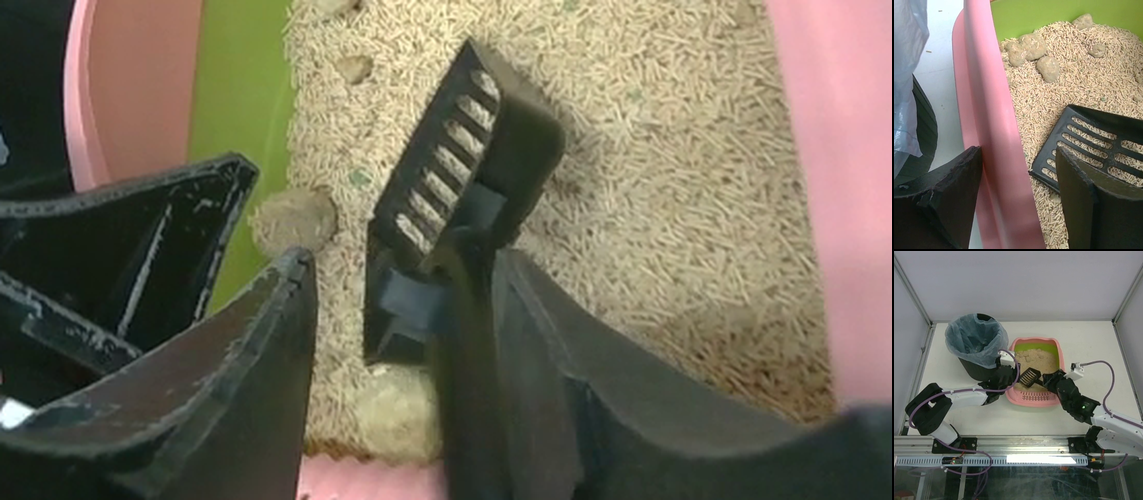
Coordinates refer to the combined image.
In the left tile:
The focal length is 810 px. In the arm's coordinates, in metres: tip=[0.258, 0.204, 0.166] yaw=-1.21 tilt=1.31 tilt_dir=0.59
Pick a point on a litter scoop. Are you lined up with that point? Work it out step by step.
Litter scoop: pixel (463, 170)
Where the gripper would land, going straight down: (670, 338)
Offset right in the image ≈ -0.039 m
Offset up in the image ≈ 0.049 m
Image right, in the arm's axes = (cos(yaw), sin(yaw)) = (cos(-1.21), sin(-1.21)) = (0.353, -0.936)
Image up, in the arm's axes = (-sin(yaw), cos(yaw)) = (0.936, 0.353)
Move = offset right × image right + offset up × image up = -0.039 × (0.353, -0.936) + 0.049 × (0.936, 0.353) = (0.032, 0.054) m
New position = tip + move = (0.258, 0.204) + (0.032, 0.054) = (0.290, 0.258) m
Distance to move = √(0.032² + 0.054²) = 0.063 m
Lined up (within 0.02 m)? 0.063 ≥ 0.02, so no
